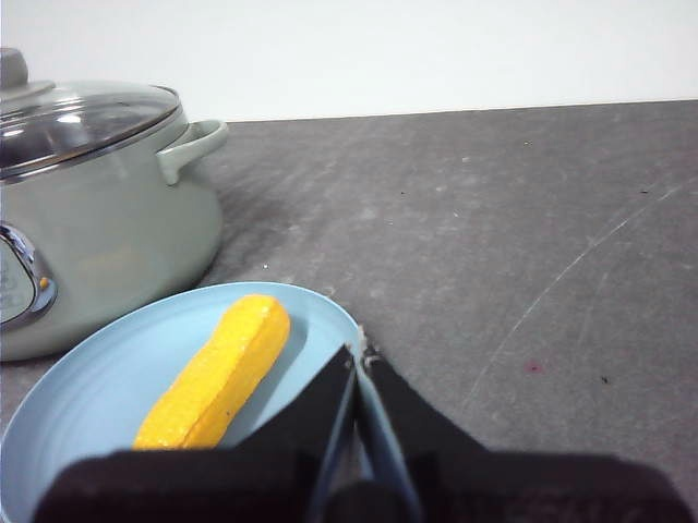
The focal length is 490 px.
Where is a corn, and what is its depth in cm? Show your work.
Location: (219, 376)
Opposite edges: (190, 362), (245, 404)
Size in pixels = sqrt((245 - 190)^2 + (404 - 362)^2) = 69 px
Physical size ≈ 3.8 cm
Depth = focal length * physical size / size in pixels = 490 * 3.8 / 69 = 27.0 cm
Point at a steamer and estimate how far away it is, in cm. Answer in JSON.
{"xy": [99, 229], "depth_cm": 31.6}
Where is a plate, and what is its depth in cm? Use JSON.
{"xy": [88, 393], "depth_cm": 30.4}
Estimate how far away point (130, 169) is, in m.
0.32
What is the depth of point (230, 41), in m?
0.79
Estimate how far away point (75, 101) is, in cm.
44.8
